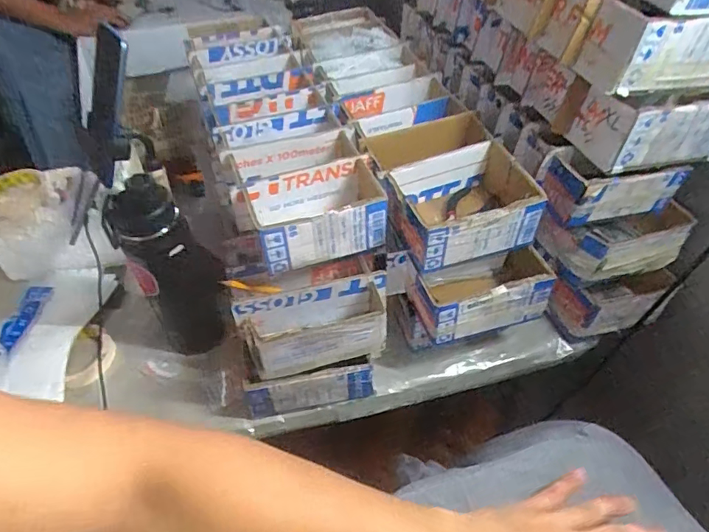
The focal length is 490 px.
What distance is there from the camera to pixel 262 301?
56.8 cm

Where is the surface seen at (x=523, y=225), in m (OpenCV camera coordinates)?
(0.198, -0.048, 0.574)

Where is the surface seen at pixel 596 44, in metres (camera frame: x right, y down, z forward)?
(0.251, -0.230, 0.510)

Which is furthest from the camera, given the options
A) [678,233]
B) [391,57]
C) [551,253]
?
[391,57]

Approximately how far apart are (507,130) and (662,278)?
30.7 cm

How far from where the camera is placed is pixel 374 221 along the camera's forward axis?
57.5 centimetres

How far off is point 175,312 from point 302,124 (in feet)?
1.11

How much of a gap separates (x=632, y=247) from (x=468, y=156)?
23.6cm

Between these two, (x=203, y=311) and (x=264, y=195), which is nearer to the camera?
(x=264, y=195)

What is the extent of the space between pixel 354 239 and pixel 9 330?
22.18 inches

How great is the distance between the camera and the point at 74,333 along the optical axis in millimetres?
737

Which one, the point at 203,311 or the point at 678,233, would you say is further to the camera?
the point at 203,311

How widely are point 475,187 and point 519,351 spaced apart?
238mm

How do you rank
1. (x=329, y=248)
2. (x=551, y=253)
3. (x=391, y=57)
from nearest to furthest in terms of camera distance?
(x=329, y=248)
(x=551, y=253)
(x=391, y=57)

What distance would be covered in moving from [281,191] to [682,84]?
0.45 m

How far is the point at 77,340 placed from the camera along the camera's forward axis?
725 mm

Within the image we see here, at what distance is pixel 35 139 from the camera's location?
1.56m

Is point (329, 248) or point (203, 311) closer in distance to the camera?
point (329, 248)

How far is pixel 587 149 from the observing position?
0.58m

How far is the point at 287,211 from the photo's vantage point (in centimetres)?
64.4

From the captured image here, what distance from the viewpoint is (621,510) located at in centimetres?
38.6

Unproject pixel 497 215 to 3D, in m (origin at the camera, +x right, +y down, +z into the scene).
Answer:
(0.158, -0.055, 0.540)

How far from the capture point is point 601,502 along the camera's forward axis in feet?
1.27
